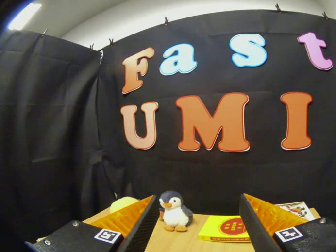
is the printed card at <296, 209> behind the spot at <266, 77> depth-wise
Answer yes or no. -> No
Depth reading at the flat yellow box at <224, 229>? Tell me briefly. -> The flat yellow box at <224, 229> lies at roughly 460 millimeters from the camera.
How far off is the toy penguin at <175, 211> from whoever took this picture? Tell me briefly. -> The distance from the camera to the toy penguin at <175, 211> is 585 millimeters.
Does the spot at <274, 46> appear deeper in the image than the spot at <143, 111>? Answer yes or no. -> No
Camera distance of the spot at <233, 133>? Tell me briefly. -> Looking through the camera, the spot at <233, 133> is about 692 millimeters away.
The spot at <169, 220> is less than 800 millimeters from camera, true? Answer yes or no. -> Yes
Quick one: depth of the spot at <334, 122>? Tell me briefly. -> The spot at <334, 122> sits 421 millimeters from the camera.
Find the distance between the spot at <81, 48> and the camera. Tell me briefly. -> The camera is separated from the spot at <81, 48> by 1132 millimeters.
